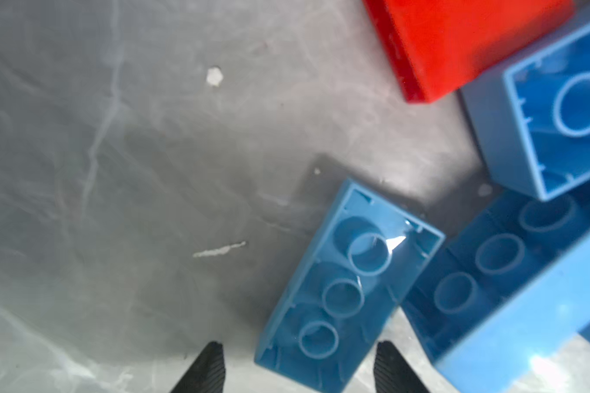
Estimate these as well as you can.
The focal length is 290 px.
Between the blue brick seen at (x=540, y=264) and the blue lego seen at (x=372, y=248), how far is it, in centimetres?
4.1
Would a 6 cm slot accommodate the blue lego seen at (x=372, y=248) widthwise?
Yes.
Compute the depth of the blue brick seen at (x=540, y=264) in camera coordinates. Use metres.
0.071
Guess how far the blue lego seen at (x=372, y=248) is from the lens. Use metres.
0.087
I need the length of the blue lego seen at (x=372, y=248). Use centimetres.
6.0
